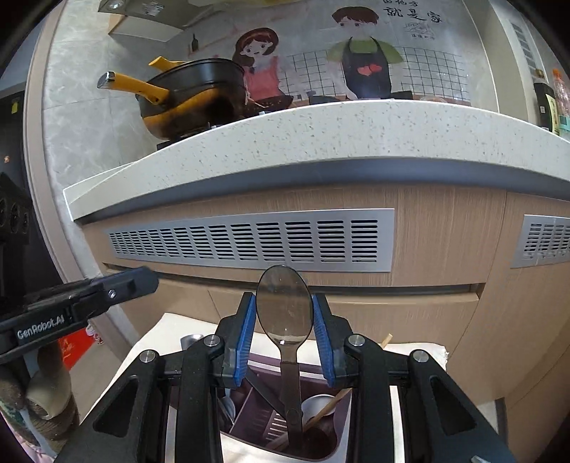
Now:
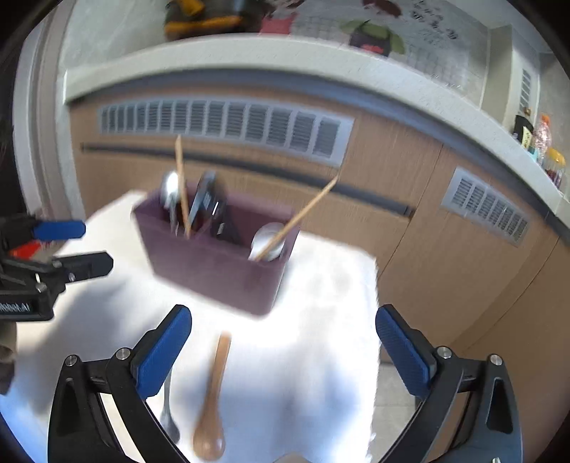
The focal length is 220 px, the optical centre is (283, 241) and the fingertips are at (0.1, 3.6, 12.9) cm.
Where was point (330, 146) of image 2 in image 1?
[372, 248]
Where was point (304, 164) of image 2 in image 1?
[345, 276]
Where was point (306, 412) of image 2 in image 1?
out of view
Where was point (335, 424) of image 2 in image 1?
out of view
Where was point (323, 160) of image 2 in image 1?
[367, 267]
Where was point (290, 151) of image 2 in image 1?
[324, 265]
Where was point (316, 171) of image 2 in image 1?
[362, 281]
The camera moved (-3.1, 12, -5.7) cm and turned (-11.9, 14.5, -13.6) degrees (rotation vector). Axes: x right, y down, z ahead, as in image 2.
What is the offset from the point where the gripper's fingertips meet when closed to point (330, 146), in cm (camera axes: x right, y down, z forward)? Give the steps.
In image 1: (372, 248)
Lens distortion: too large to triangulate
Depth ≈ 30.9 cm
Right of the camera ≈ 7.1 cm
Down from the camera ≈ -14.6 cm
From the fingertips = (right, down, depth) − fingertips = (7.1, -14.6, 30.9) − (0.1, 3.6, 12.9) = (7.0, -18.2, 18.0) cm
Between the fingers? no
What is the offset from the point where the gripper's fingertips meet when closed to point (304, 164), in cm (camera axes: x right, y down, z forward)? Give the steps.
In image 1: (345, 276)
Lens distortion: too large to triangulate
Depth ≈ 33.4 cm
Right of the camera ≈ 3.3 cm
Down from the camera ≈ -12.4 cm
From the fingertips = (right, down, depth) − fingertips = (3.3, -12.4, 33.4) − (0.1, 3.6, 12.9) = (3.2, -16.0, 20.5) cm
Between the fingers? no
